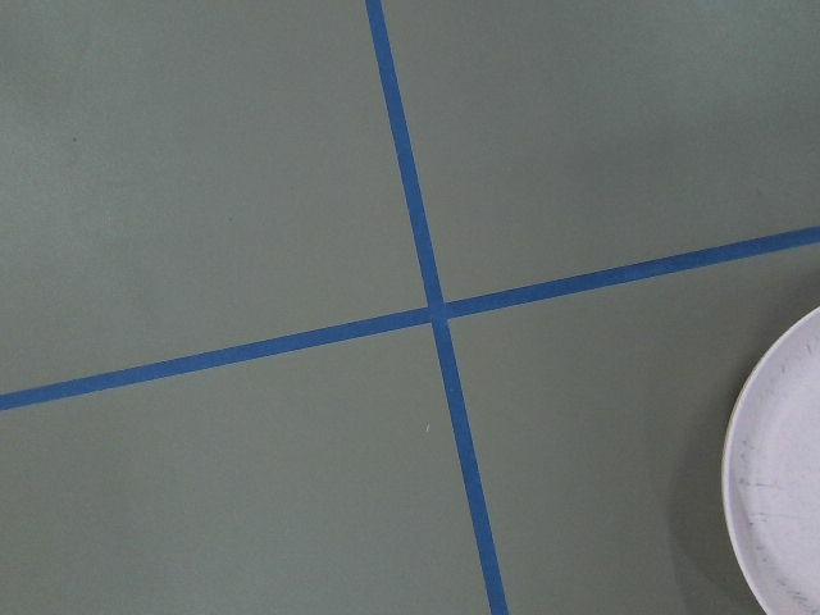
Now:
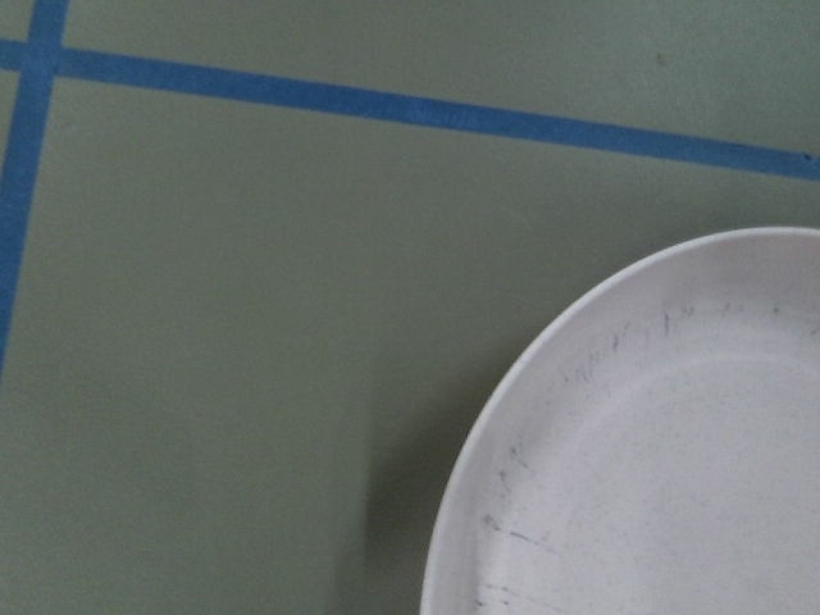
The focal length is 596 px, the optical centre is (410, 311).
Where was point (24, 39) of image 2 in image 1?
[426, 305]
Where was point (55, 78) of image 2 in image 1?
[448, 320]
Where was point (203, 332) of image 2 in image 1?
[559, 425]
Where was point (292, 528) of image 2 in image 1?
[634, 510]
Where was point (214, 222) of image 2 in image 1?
[546, 368]
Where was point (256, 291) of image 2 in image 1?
[578, 396]
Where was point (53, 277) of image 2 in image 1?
[480, 418]
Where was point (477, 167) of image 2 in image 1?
[672, 295]
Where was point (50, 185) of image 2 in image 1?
[464, 373]
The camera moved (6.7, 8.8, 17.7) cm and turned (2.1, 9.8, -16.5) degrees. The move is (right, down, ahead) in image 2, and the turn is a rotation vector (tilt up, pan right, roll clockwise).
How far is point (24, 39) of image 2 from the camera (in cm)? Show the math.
In image 1: (426, 305)
Lens distortion: small
Corrected for the turn = (426, 305) rotated by (-2.1, -9.8, 16.5) degrees = (323, 317)
Disparity in x = 323 - 24 = 299 px
Pixels from centre = 323 - 410 = -87 px
Depth = (focal length * move right - pixels from centre * move ahead) / disparity = (596 * 6.7 - (-87) * 17.7) / 299 = (3993.2 - (-1539.9)) / 299 = 5533.1 / 299 = 18.5 cm
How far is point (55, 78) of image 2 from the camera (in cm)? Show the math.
In image 1: (448, 320)
Lens distortion: small
Corrected for the turn = (448, 320) rotated by (-2.1, -9.8, 16.5) degrees = (340, 338)
Disparity in x = 340 - 55 = 285 px
Pixels from centre = 340 - 410 = -70 px
Depth = (focal length * move right - pixels from centre * move ahead) / disparity = (596 * 6.7 - (-70) * 17.7) / 285 = (3993.2 - (-1239)) / 285 = 5232.2 / 285 = 18.4 cm
